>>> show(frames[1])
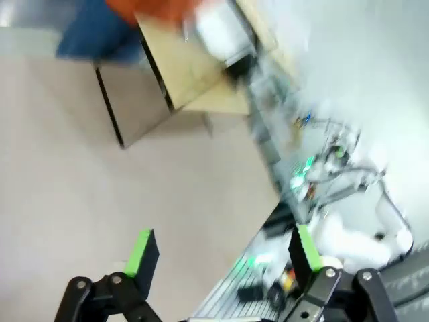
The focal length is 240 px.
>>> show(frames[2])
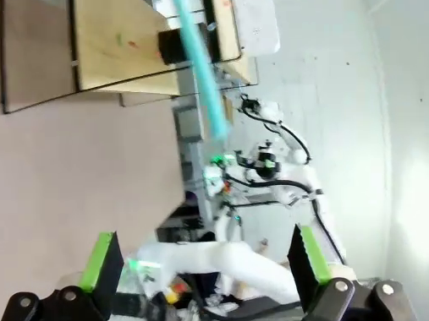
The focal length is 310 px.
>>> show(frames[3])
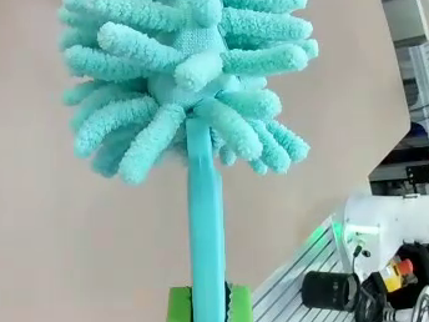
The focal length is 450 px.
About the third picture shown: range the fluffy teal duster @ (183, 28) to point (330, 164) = 26.1 inches
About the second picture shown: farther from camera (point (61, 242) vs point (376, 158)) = Point (376, 158)
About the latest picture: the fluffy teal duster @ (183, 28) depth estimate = 4.4 inches
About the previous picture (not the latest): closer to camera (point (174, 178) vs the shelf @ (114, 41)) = The shelf @ (114, 41)
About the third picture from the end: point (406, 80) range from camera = 103.3 inches
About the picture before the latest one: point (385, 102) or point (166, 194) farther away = Point (385, 102)
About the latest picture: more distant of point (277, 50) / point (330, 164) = Point (330, 164)
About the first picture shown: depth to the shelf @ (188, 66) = 20.1 inches
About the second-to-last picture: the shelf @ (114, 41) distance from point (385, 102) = 146.2 inches
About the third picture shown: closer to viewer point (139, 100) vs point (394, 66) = Point (139, 100)
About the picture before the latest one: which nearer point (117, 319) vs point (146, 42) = Point (146, 42)
